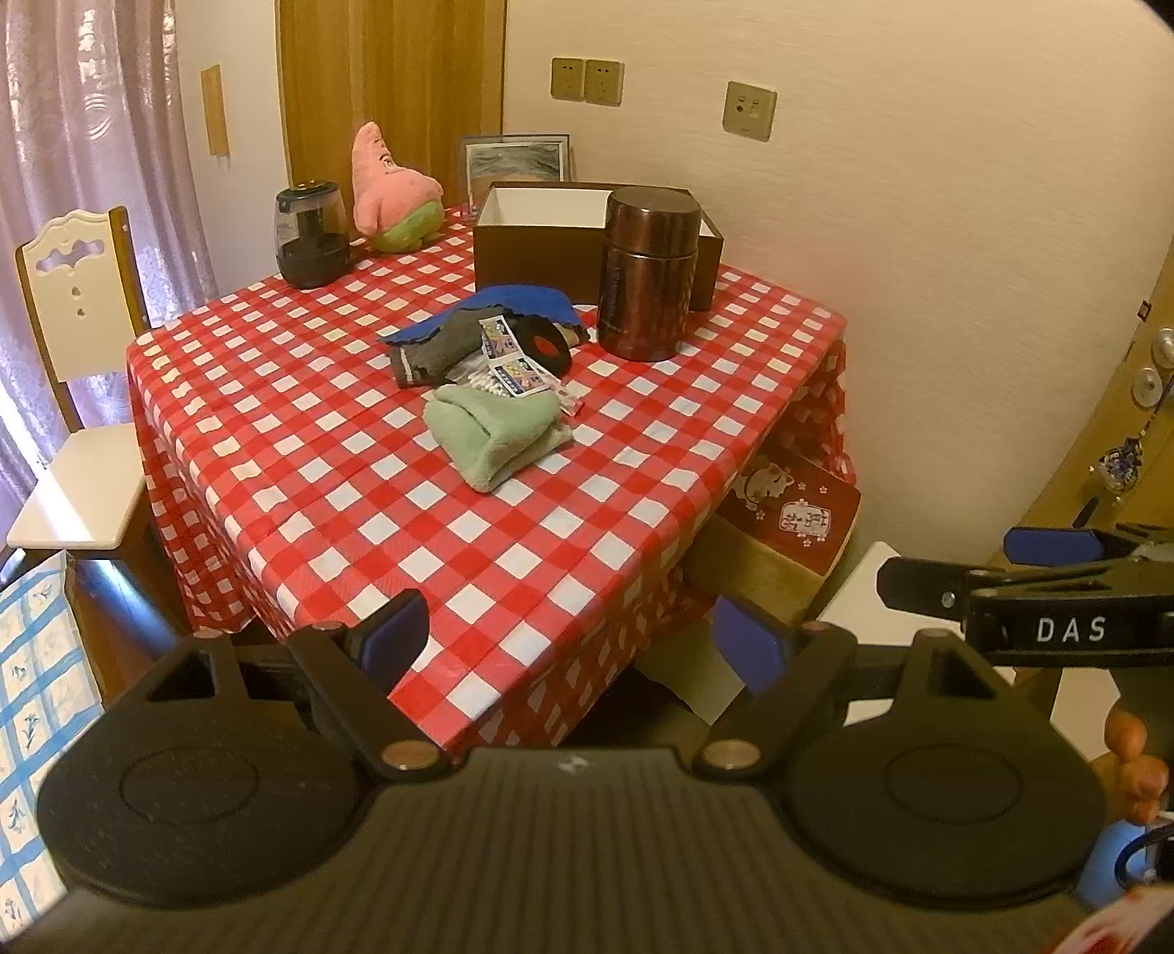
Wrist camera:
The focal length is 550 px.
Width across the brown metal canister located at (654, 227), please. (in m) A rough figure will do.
0.10 metres
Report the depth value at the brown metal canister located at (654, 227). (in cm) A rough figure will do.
55 centimetres
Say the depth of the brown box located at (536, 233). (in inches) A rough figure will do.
27 inches
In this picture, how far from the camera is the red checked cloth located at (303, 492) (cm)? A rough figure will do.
47 centimetres
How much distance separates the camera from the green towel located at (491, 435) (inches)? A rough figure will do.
18 inches
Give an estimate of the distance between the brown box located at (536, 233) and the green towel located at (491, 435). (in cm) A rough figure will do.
35 centimetres
